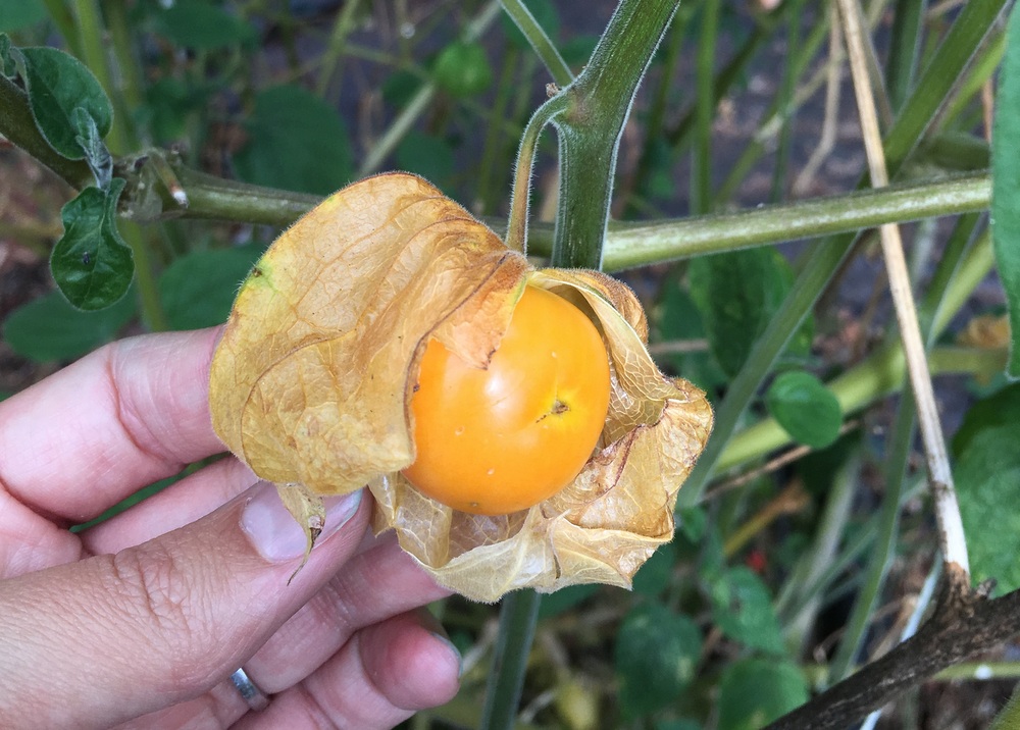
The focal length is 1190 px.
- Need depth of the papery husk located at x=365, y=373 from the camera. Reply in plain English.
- The camera sees the papery husk located at x=365, y=373 at a depth of 14.3 cm.
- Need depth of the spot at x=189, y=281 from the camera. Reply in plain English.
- The camera sees the spot at x=189, y=281 at a depth of 21.5 cm.
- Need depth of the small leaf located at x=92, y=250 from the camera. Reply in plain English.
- The camera sees the small leaf located at x=92, y=250 at a depth of 16.0 cm.
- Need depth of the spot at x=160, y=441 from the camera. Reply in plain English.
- The camera sees the spot at x=160, y=441 at a depth of 21.3 cm.
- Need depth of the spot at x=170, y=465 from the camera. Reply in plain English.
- The camera sees the spot at x=170, y=465 at a depth of 22.0 cm.
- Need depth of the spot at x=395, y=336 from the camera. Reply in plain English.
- The camera sees the spot at x=395, y=336 at a depth of 14.1 cm.
